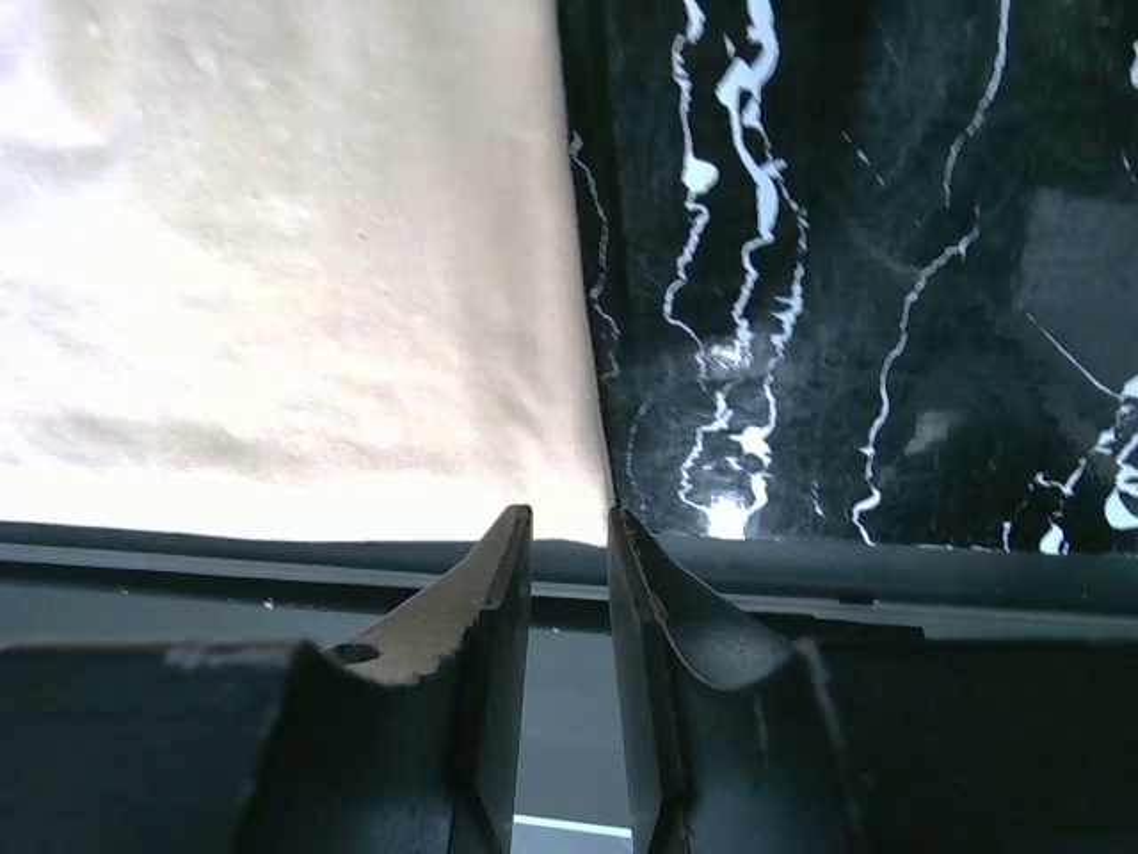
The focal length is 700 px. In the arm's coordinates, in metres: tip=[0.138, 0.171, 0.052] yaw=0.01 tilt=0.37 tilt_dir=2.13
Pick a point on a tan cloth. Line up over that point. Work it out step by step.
Tan cloth: pixel (294, 303)
Spot straight below the gripper: (602, 422)
Error right in the picture ≈ -0.079 m
Error up in the picture ≈ 0.031 m
Picture right, in the arm's axes = (cos(yaw), sin(yaw)) = (cos(0.01), sin(0.01)) = (1.000, 0.010)
Picture up, in the arm's axes = (-sin(yaw), cos(yaw)) = (-0.010, 1.000)
Move = error right · picture right + error up · picture up = -0.079 · (1.000, 0.010) + 0.031 · (-0.010, 1.000) = (-0.079, 0.030) m
Target = tip + move = (0.138, 0.171) + (-0.079, 0.030) = (0.059, 0.201) m
Distance to move = √((-0.079)² + 0.030²) = 0.085 m
Already lined up (within 0.02 m)? 0.085 ≥ 0.02, so no
